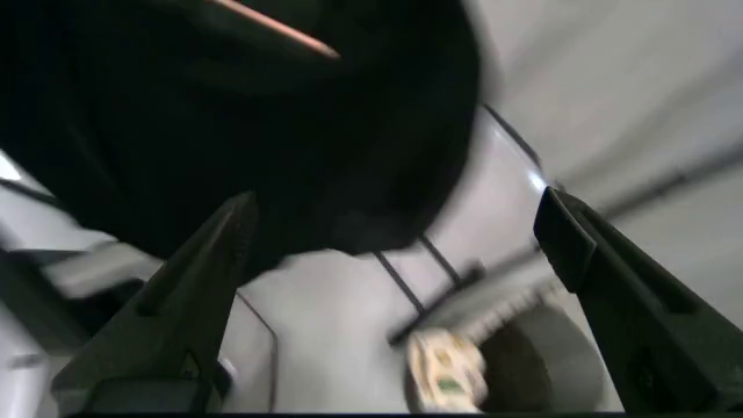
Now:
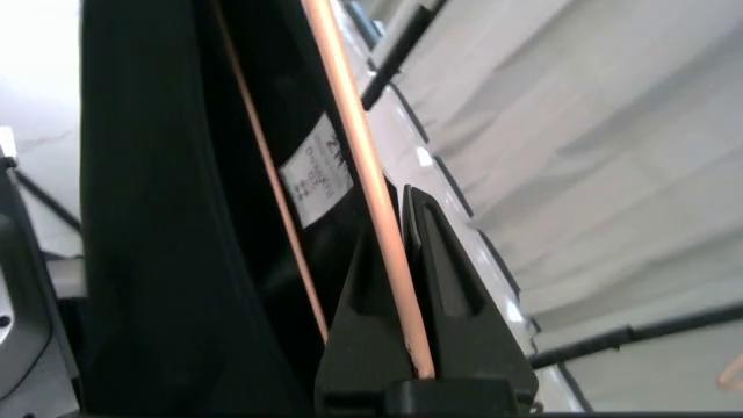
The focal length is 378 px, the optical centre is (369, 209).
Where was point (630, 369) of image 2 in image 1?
[664, 207]
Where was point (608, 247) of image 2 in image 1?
[630, 89]
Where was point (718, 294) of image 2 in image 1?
out of view
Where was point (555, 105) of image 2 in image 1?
out of view
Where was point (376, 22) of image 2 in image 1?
out of view
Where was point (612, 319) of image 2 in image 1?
[641, 164]
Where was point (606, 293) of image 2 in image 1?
[632, 138]
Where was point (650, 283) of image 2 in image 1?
[680, 116]
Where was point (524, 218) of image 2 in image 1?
[533, 82]
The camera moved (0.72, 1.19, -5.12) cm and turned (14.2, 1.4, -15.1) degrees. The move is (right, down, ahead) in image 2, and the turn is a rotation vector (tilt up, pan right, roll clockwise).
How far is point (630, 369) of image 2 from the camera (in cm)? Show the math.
Match in image 1: (664, 207)
Lens distortion: small
With the camera's turn undone = (664, 207) rotated by (-14.2, -1.4, 15.1) degrees = (643, 381)
Disparity in x = 643 − 630 = 13 px
Pixels from centre = 643 − 369 = 274 px
Depth = (focal length × move right − pixels from centre × move ahead) / disparity = (378 × 0.72 − 274 × (-5.12)) / 13 = (272.16 − (-1402.88)) / 13 = 1675.04 / 13 = 128.8 cm
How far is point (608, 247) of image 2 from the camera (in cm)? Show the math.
Match in image 1: (630, 89)
Lens distortion: small
With the camera's turn undone = (630, 89) rotated by (-14.2, -1.4, 15.1) degrees = (620, 253)
Disparity in x = 620 − 608 = 12 px
Pixels from centre = 620 − 369 = 251 px
Depth = (focal length × move right − pixels from centre × move ahead) / disparity = (378 × 0.72 − 251 × (-5.12)) / 12 = (272.16 − (-1285.12)) / 12 = 1557.28 / 12 = 129.8 cm
